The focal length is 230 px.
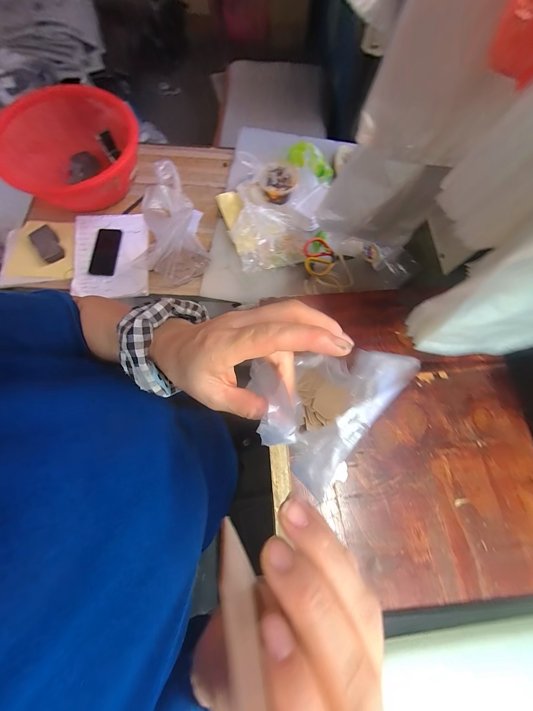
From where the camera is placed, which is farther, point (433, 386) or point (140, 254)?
point (140, 254)

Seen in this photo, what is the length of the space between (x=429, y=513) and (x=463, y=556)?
7.8cm

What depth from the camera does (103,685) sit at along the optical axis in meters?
0.137

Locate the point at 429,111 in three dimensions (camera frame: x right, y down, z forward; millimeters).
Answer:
(195, -292, 280)

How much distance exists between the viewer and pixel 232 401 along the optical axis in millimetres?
168

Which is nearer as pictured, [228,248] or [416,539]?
[416,539]

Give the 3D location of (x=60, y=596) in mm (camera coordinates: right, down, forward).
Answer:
(-124, 145, 141)

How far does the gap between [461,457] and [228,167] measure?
42.65 inches

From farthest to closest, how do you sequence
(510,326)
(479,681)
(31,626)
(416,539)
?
(479,681) → (416,539) → (510,326) → (31,626)

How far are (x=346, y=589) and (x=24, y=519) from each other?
18.9cm

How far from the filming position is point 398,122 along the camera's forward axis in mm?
299

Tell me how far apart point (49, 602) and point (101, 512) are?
0.048 m

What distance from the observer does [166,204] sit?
0.494 metres

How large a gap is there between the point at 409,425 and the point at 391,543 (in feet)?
0.634

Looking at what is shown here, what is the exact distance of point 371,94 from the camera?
0.281 m

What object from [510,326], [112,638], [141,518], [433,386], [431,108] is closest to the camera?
[112,638]

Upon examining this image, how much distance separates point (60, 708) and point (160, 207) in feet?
2.062

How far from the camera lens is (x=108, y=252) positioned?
2.380 feet

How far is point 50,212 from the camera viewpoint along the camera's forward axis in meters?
0.758

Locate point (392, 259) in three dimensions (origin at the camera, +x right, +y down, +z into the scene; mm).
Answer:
(364, -278, 682)

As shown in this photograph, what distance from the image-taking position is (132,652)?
152 mm

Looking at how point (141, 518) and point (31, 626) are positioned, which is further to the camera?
point (141, 518)

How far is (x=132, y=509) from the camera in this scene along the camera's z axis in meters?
0.193
